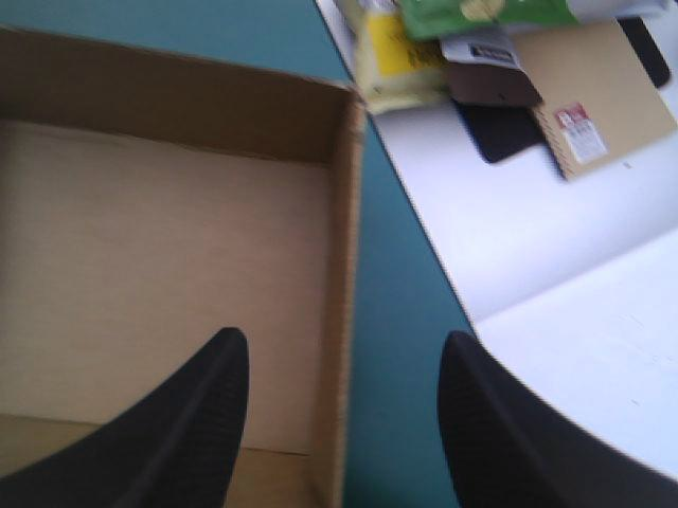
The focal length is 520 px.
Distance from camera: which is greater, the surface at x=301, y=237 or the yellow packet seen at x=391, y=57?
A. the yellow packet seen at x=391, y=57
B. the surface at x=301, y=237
A
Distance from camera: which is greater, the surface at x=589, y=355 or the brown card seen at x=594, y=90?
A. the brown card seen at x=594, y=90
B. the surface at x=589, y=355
A
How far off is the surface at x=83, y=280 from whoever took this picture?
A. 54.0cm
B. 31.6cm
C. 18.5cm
B
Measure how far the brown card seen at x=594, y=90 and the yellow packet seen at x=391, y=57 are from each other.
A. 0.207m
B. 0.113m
A
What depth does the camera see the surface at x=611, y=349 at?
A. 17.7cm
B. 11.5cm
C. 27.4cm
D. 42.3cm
D
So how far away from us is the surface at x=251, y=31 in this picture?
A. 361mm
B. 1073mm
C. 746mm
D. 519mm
A
